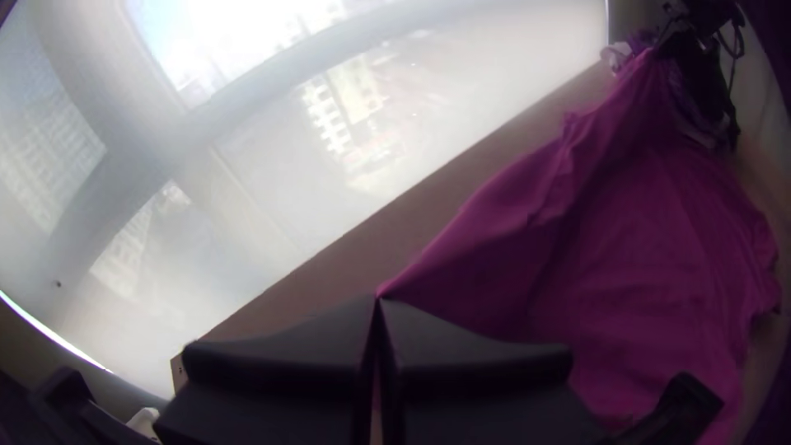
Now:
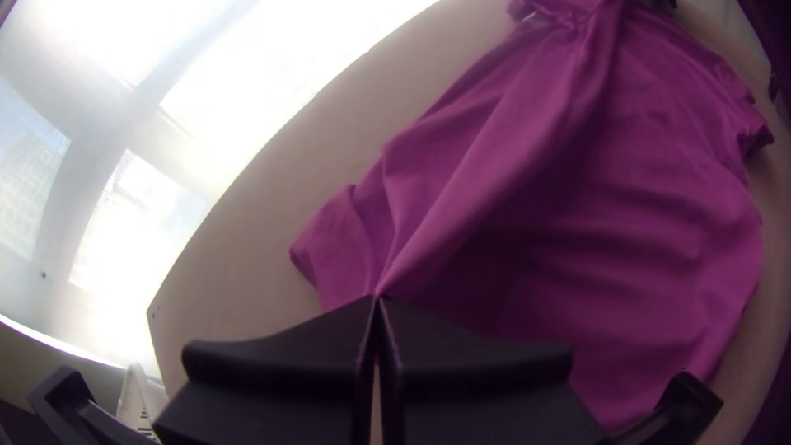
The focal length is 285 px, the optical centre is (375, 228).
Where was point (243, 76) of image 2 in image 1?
[315, 145]
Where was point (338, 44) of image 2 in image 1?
[416, 129]
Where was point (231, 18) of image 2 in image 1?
[316, 77]
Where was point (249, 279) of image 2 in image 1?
hidden
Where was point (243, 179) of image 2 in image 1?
[307, 273]
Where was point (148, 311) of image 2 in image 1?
[174, 362]
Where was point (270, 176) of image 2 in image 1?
[341, 286]
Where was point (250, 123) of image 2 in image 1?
[313, 195]
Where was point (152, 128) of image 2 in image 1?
[207, 176]
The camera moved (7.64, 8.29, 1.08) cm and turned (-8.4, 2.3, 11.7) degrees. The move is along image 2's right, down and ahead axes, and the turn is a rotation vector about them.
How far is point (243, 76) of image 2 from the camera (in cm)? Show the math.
In image 1: (315, 145)
Lens distortion: too large to triangulate
Depth by eye: about 37.3 cm
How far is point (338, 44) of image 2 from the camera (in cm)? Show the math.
In image 1: (416, 129)
Lens distortion: too large to triangulate
Depth by eye: about 43.0 cm
